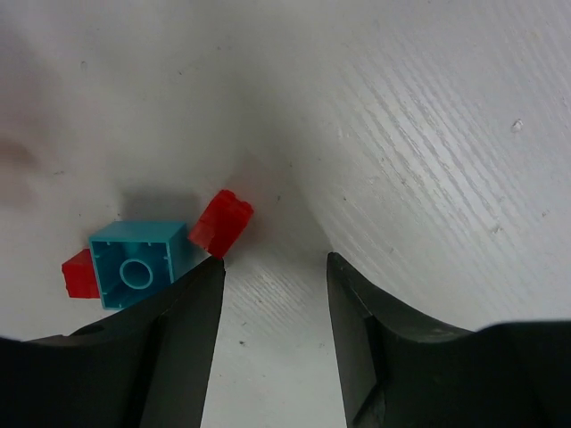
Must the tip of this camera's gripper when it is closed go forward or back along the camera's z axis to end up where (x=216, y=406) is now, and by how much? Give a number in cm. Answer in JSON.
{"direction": "forward", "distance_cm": 3.4}

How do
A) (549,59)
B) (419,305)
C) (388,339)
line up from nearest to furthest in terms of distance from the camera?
(388,339) < (549,59) < (419,305)

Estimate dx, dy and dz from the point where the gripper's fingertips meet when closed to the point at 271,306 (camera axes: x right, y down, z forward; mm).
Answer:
(-2, 22, 11)

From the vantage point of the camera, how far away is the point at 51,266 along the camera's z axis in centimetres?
16.2

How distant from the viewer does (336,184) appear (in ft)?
0.46

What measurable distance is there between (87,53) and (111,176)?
47 mm

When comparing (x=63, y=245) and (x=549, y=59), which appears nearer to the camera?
(x=549, y=59)

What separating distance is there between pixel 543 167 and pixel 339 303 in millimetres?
95

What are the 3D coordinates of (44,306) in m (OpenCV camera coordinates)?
(-0.118, 0.044, 0.169)

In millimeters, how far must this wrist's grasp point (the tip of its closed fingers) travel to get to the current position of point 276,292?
17

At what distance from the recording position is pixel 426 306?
155mm

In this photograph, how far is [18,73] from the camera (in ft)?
0.44

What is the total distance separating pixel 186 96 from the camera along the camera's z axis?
0.435 ft

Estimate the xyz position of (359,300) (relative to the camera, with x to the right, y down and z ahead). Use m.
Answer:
(0.019, 0.022, 0.093)

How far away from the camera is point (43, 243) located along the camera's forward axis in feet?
0.52

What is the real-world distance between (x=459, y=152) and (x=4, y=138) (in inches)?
7.12

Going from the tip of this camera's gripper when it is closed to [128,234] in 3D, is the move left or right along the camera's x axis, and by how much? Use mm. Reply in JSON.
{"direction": "left", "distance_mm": 56}

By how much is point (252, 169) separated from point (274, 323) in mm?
72

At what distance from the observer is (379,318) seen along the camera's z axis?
8.0 cm

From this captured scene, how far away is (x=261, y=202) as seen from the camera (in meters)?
0.14

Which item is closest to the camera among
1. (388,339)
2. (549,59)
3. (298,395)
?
(388,339)

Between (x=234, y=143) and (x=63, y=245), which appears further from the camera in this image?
(x=63, y=245)

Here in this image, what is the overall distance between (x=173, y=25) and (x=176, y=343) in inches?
4.23

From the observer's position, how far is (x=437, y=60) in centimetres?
12.3

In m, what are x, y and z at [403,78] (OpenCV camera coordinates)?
(0.042, -0.049, 0.126)

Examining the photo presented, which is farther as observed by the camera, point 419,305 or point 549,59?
point 419,305

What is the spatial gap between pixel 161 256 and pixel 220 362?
0.07m
